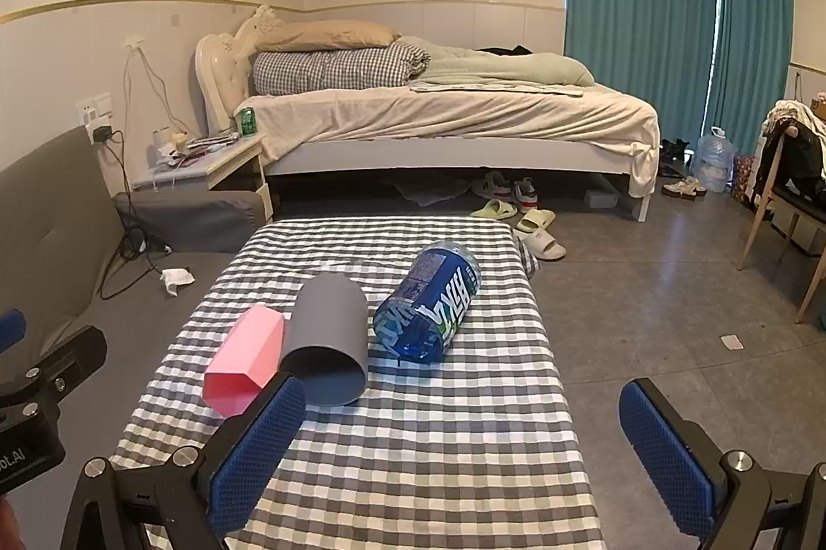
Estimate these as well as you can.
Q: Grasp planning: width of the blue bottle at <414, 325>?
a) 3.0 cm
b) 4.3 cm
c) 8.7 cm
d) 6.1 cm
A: d
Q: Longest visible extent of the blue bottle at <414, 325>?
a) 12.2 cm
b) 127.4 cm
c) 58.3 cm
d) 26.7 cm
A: a
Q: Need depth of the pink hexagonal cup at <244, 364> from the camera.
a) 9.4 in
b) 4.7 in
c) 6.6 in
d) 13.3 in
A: a
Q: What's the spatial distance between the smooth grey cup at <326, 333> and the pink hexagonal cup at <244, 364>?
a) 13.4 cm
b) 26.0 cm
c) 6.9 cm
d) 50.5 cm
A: c
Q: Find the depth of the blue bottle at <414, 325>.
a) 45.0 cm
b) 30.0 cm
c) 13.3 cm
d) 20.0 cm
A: b
